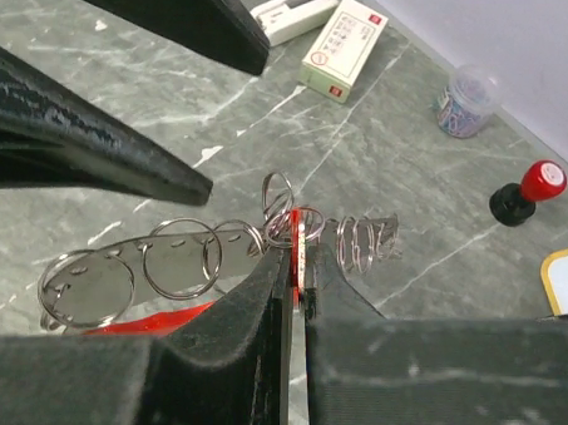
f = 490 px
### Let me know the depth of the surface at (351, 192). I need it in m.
roughly 0.47 m

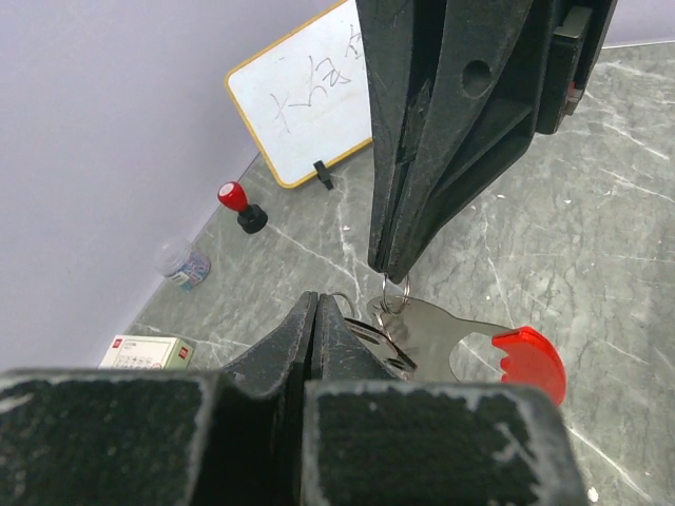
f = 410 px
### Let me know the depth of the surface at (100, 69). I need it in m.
roughly 0.53 m

